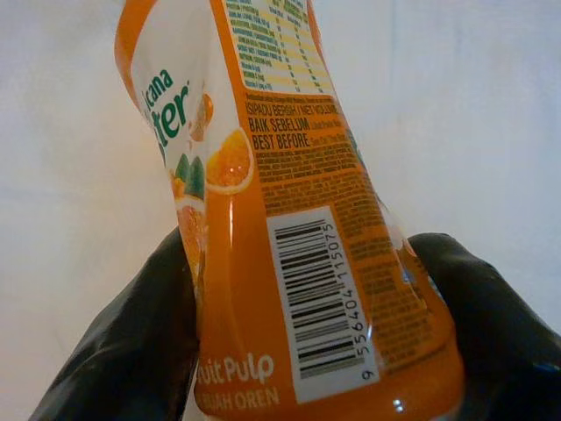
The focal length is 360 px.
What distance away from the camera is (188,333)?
0.221 ft

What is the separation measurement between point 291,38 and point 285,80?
0.53 inches

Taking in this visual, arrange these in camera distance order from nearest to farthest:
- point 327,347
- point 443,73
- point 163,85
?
point 327,347 → point 163,85 → point 443,73

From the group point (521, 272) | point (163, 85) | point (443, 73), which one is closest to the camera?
point (163, 85)

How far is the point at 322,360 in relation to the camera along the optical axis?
0.056 metres

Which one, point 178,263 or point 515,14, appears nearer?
point 178,263

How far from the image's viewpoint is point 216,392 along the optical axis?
60 mm

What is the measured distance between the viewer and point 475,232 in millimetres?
119

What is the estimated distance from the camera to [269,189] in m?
0.063

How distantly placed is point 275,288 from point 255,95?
37 mm

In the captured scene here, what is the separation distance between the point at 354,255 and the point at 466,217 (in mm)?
78

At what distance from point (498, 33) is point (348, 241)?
14.3 cm

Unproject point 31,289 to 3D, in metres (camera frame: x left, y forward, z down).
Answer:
(0.082, 0.114, 0.026)

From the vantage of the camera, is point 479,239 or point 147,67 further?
point 479,239

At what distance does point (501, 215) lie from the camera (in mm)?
121

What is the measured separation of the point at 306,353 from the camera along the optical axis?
2.23 inches

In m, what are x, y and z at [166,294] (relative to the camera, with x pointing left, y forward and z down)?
(0.022, 0.065, 0.015)

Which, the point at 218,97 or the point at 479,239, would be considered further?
the point at 479,239

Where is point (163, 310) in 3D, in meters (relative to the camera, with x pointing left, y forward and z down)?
(0.021, 0.062, 0.018)

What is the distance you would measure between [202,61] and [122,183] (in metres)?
0.071

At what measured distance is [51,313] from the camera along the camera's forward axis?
111 millimetres

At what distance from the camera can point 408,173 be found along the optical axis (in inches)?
5.08

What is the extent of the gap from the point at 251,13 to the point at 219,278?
55 millimetres
